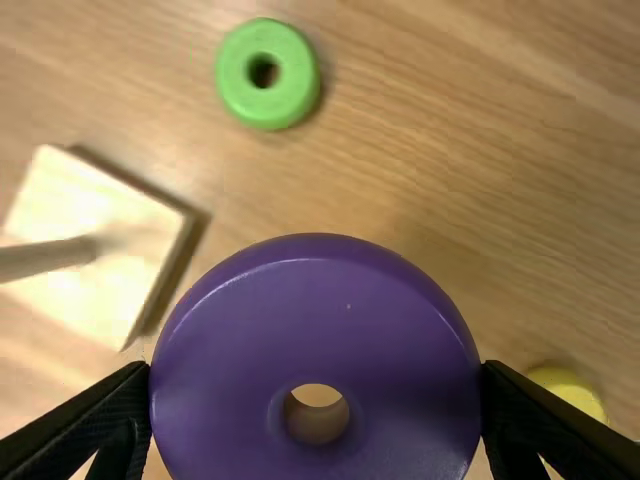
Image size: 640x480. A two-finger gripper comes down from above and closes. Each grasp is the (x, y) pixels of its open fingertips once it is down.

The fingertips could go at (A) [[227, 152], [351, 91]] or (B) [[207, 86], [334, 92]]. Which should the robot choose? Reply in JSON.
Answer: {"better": "B", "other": "slips"}

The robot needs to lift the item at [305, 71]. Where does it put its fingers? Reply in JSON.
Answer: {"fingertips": [[208, 113], [333, 51]]}

